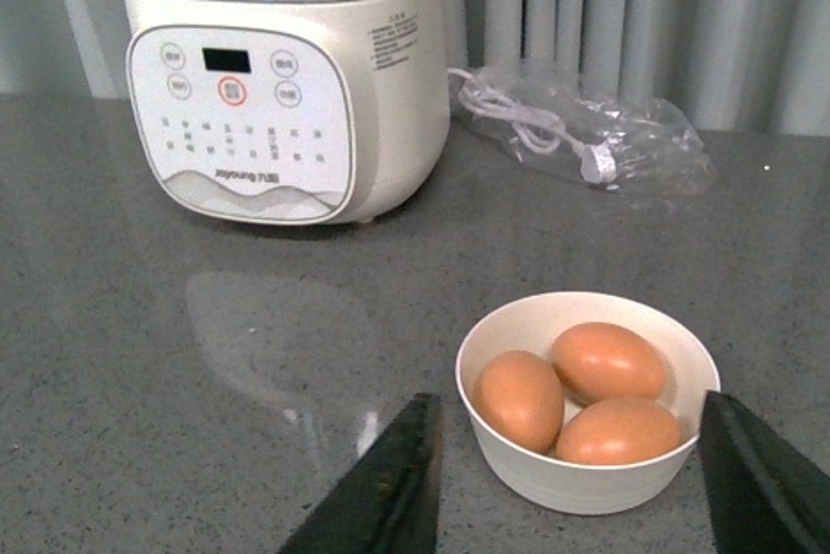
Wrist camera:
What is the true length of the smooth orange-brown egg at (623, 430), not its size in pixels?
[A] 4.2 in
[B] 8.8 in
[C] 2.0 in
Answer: [C] 2.0 in
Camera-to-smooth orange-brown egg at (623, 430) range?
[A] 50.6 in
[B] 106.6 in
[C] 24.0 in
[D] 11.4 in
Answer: [D] 11.4 in
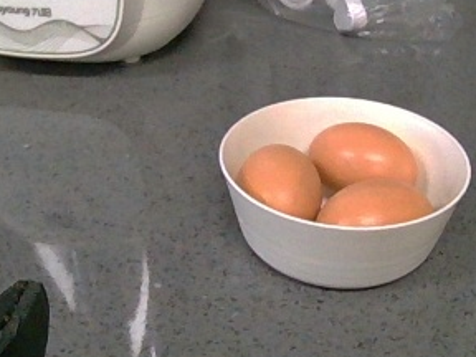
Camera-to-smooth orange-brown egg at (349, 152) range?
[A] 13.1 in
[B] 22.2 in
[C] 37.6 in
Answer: [A] 13.1 in
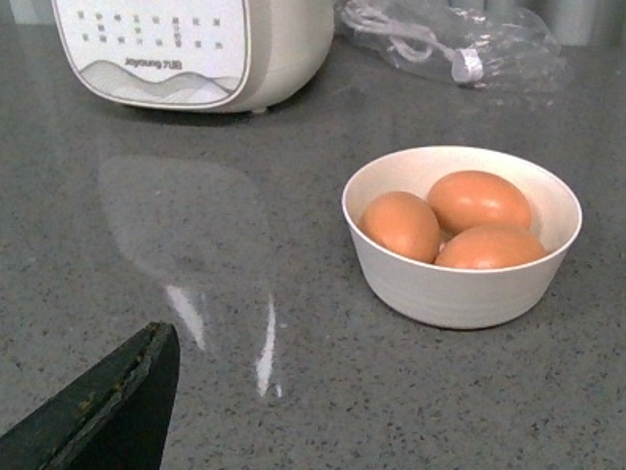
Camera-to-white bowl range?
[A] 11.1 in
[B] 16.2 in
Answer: [A] 11.1 in
